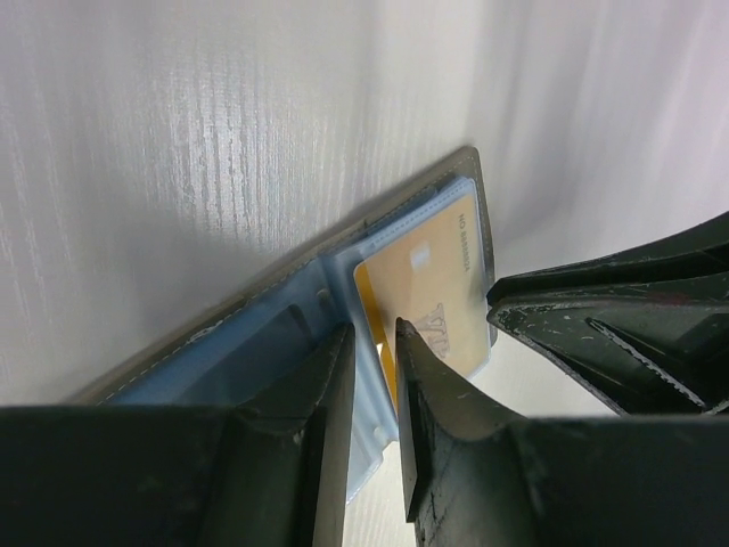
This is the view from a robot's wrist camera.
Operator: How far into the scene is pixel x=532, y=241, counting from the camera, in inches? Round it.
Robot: Approx. 9 inches.
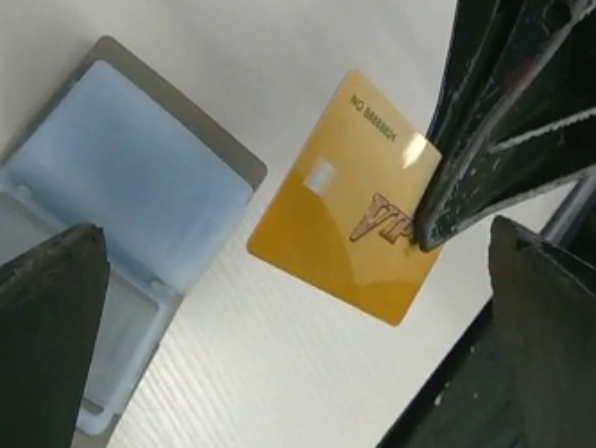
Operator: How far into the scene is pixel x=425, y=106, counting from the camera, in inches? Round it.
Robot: Approx. 19 inches.
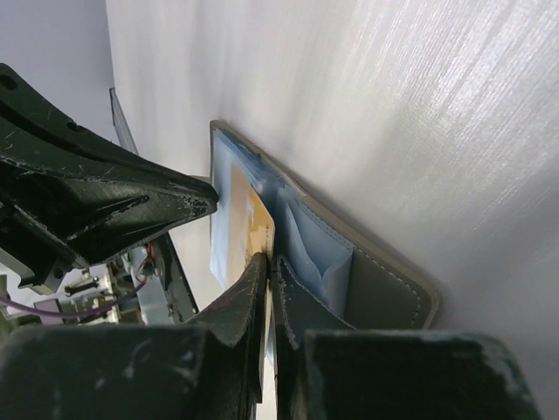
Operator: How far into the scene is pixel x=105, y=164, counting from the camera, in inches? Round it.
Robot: Approx. 7 inches.
